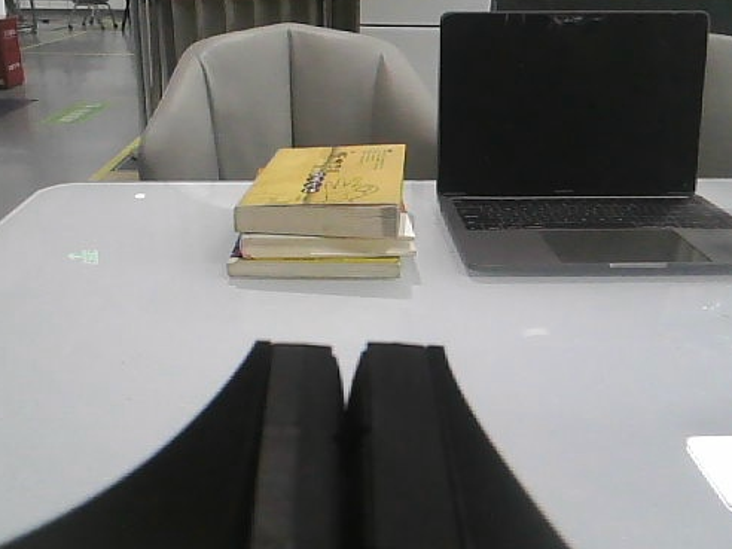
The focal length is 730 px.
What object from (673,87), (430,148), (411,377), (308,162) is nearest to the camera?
(411,377)

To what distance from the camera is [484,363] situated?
51.5 cm

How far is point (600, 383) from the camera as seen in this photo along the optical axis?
0.495m

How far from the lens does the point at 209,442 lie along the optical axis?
0.282 feet

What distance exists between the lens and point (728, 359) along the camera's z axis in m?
0.527

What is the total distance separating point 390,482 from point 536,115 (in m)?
0.784

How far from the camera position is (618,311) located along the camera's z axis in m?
0.590

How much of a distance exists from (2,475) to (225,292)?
0.811 ft

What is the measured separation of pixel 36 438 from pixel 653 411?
1.227 feet

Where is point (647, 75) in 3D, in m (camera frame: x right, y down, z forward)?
(0.312, -0.221, 0.809)

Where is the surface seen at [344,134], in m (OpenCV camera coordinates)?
(-0.034, -0.223, 1.153)

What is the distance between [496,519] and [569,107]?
79.6 cm

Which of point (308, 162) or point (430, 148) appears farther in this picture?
point (430, 148)

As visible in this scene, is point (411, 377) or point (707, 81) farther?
point (707, 81)

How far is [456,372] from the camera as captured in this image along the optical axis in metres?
0.506

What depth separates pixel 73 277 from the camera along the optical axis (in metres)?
0.643

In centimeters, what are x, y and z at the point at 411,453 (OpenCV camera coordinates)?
(0.5, 2.1, 8.6)

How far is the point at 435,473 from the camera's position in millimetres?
83

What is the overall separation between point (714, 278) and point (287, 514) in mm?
654

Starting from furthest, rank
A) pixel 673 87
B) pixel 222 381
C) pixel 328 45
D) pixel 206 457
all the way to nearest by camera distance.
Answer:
pixel 328 45 > pixel 673 87 > pixel 222 381 > pixel 206 457

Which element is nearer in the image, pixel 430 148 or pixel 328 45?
pixel 430 148

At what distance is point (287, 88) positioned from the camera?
1.150 meters

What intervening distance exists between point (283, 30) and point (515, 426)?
0.888 meters
